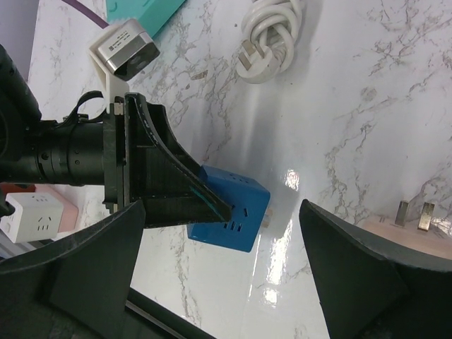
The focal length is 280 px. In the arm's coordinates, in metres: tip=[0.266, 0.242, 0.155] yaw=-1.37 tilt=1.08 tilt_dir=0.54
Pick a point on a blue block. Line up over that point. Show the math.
Blue block: pixel (242, 192)
Where the gripper would land: (300, 204)
Offset right in the image: about -0.027 m
Offset up in the image: about 0.011 m
Image right, in the arm's axes = (cos(yaw), sin(yaw)) = (cos(-1.37), sin(-1.37)) = (0.199, -0.980)
Image up, in the arm's axes = (-sin(yaw), cos(yaw)) = (0.980, 0.199)
Move = offset right * image right + offset up * image up = -0.027 * (0.199, -0.980) + 0.011 * (0.980, 0.199) = (0.005, 0.029) m
New position = tip + move = (0.266, 0.242) + (0.005, 0.029) = (0.271, 0.271) m
Distance to move = sqrt(0.005^2 + 0.029^2) = 0.029 m
Already lined up (within 0.02 m)? 0.029 >= 0.02, so no
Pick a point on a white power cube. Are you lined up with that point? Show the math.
White power cube: pixel (35, 220)
Where the gripper would land: (300, 204)
Offset right in the image: about -0.377 m
Offset up in the image: about -0.023 m
Image right, in the arm's axes = (cos(yaw), sin(yaw)) = (cos(-1.37), sin(-1.37)) = (0.199, -0.980)
Image up, in the arm's axes = (-sin(yaw), cos(yaw)) = (0.980, 0.199)
Move = offset right * image right + offset up * image up = -0.377 * (0.199, -0.980) + (-0.023) * (0.980, 0.199) = (-0.098, 0.365) m
New position = tip + move = (0.266, 0.242) + (-0.098, 0.365) = (0.168, 0.607) m
Distance to move = sqrt((-0.098)^2 + 0.365^2) = 0.378 m
Lined up (within 0.02 m)? 0.378 >= 0.02, so no
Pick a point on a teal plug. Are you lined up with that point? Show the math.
Teal plug: pixel (151, 13)
Where the gripper would land: (300, 204)
Offset right in the image: about -0.164 m
Offset up in the image: about 0.238 m
Image right, in the arm's axes = (cos(yaw), sin(yaw)) = (cos(-1.37), sin(-1.37)) = (0.199, -0.980)
Image up, in the arm's axes = (-sin(yaw), cos(yaw)) = (0.980, 0.199)
Move = offset right * image right + offset up * image up = -0.164 * (0.199, -0.980) + 0.238 * (0.980, 0.199) = (0.201, 0.208) m
New position = tip + move = (0.266, 0.242) + (0.201, 0.208) = (0.467, 0.450) m
Distance to move = sqrt(0.201^2 + 0.208^2) = 0.289 m
Lined up (within 0.02 m)? 0.289 >= 0.02, so no
